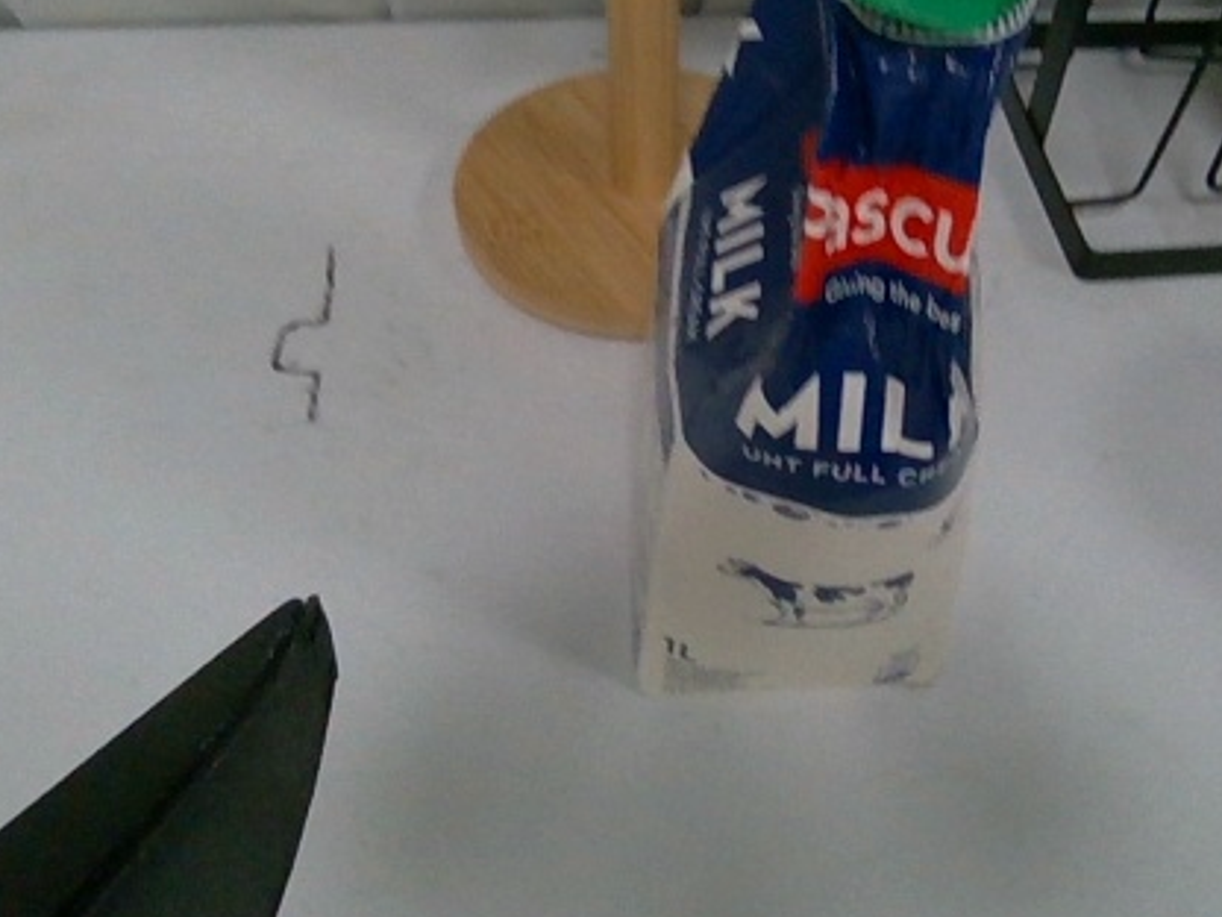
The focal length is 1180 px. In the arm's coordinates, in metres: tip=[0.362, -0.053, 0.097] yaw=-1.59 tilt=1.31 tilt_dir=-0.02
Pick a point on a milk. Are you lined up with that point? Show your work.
Milk: pixel (859, 230)
Going straight down, the gripper lands: below the picture
Gap right in the picture ≈ 0.015 m
Gap up in the picture ≈ 0.070 m
Picture right, in the arm's axes = (cos(yaw), sin(yaw)) = (cos(-1.59), sin(-1.59)) = (-0.019, -1.000)
Picture up, in the arm's axes = (-sin(yaw), cos(yaw)) = (1.000, -0.019)
Move = gap right · picture right + gap up · picture up = 0.015 · (-0.019, -1.000) + 0.070 · (1.000, -0.019) = (0.070, -0.016) m
New position = tip + move = (0.362, -0.053) + (0.070, -0.016) = (0.432, -0.069) m
Distance to move = √(0.070² + (-0.016)²) = 0.072 m
Lined up (within 0.02 m)? 0.072 ≥ 0.02, so no
